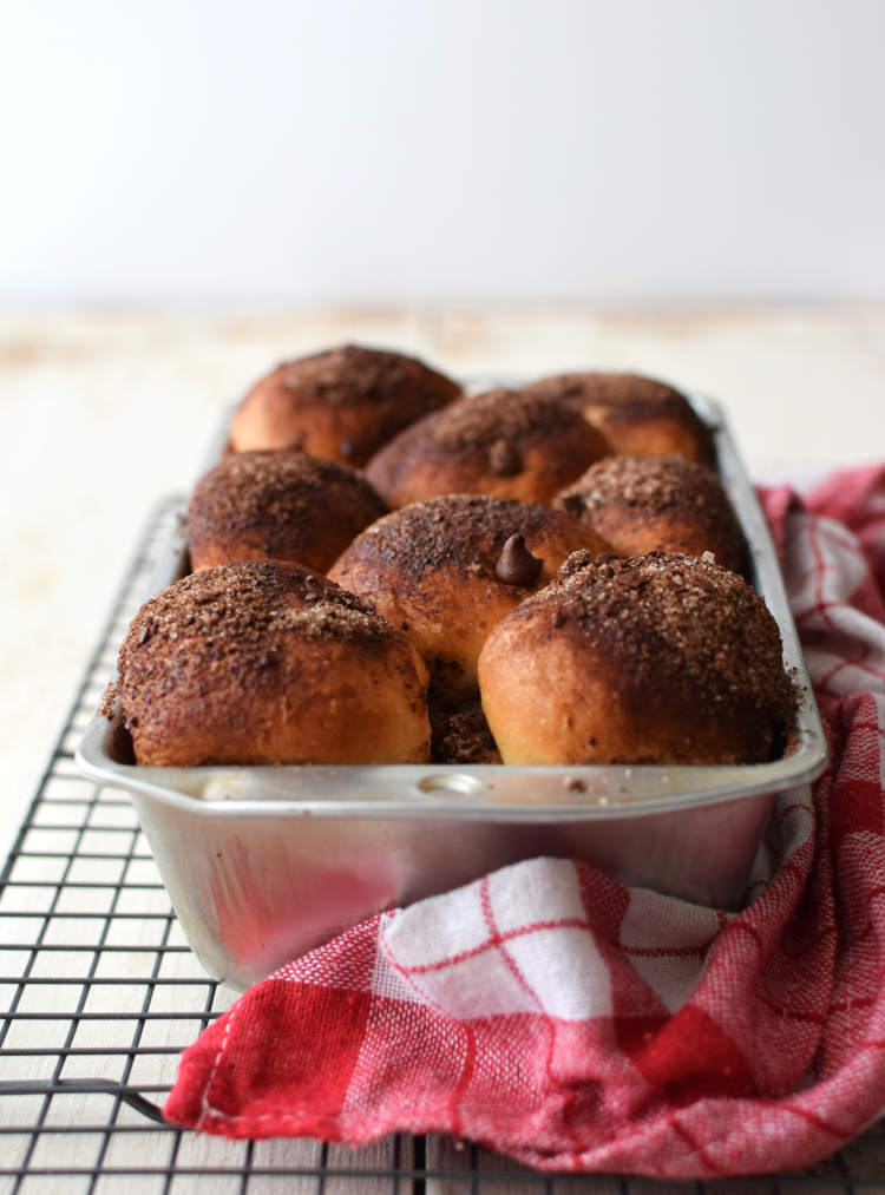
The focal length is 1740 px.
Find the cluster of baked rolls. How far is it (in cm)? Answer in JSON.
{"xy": [457, 580], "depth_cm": 33.7}
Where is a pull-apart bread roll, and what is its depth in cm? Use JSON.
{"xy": [638, 667], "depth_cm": 29.9}
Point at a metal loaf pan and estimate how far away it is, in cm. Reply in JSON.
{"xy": [441, 815], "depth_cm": 28.4}
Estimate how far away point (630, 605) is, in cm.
31.0
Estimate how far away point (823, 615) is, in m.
0.401
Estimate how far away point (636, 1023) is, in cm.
28.7
